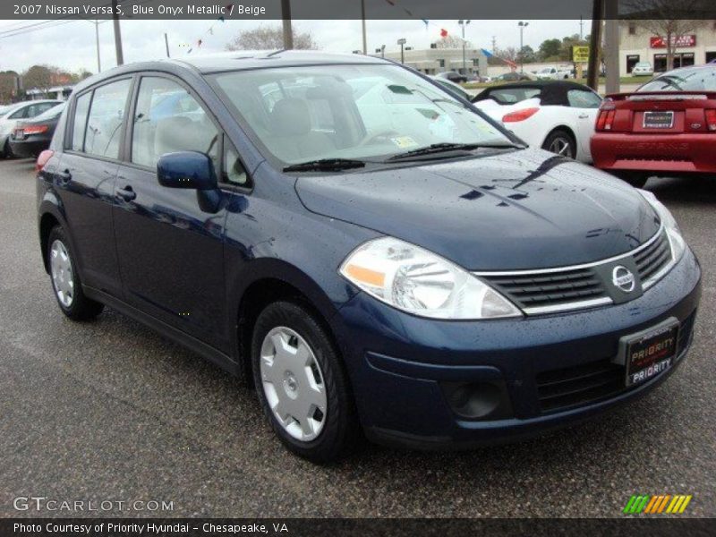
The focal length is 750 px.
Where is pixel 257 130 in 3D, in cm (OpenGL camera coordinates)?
(-44, 60, -327)

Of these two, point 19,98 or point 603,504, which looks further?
point 19,98

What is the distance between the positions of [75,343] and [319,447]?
243 cm

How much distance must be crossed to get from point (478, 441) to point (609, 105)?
6.13 metres

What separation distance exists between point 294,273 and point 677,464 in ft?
5.24

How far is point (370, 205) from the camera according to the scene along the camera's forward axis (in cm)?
276

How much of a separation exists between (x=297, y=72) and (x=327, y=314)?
1.58m

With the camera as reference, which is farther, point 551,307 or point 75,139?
point 75,139

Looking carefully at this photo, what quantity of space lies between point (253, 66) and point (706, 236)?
4.36 metres

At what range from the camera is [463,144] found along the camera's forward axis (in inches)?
143

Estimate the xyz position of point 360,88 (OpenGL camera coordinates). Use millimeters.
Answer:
(11, 914, -3820)

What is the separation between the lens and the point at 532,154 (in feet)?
12.0

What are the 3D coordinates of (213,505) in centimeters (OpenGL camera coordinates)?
(-53, -86, -274)

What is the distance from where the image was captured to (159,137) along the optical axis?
12.5 ft

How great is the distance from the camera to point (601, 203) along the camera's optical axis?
2.92m

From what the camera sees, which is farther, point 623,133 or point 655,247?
point 623,133

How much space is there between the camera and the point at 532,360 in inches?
95.3

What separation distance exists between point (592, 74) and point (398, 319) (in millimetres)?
15662

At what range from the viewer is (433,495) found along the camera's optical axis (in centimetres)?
272

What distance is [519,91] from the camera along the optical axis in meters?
10.3

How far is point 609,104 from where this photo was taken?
7.77 metres

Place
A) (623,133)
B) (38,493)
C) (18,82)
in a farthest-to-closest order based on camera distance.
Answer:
(18,82), (623,133), (38,493)

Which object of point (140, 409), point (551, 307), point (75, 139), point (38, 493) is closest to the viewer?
point (551, 307)
